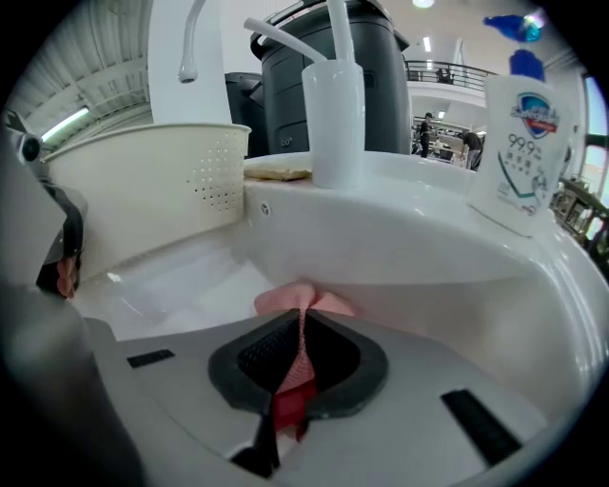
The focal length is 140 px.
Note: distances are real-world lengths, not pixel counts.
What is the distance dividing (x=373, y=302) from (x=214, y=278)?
0.249 m

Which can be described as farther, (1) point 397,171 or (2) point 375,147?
(2) point 375,147

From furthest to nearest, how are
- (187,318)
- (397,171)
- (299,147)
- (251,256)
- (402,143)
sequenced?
(299,147) > (402,143) > (251,256) > (187,318) > (397,171)

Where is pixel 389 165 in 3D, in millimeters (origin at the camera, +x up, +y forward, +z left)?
(89, 145, -100)

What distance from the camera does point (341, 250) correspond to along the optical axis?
13.7 cm

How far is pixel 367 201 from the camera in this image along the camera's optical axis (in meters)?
0.107

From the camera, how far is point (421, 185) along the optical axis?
0.394ft

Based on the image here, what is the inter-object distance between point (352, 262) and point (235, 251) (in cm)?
21.8

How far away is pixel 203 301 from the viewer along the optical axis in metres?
0.198

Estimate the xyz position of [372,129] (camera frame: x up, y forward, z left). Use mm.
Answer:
(306, 315, -184)

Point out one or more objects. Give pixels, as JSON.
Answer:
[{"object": "pink towel", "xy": [297, 302]}, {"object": "basket wall", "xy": [162, 180]}, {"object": "soap bottle", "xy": [519, 143]}]

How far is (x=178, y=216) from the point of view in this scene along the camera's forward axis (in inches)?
5.52

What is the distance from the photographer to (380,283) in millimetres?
120

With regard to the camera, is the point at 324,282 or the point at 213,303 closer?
the point at 324,282

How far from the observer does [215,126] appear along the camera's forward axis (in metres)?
0.126

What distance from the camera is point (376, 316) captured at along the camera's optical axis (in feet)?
0.436

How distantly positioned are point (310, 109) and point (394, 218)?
117mm

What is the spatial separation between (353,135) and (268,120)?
23.02 inches
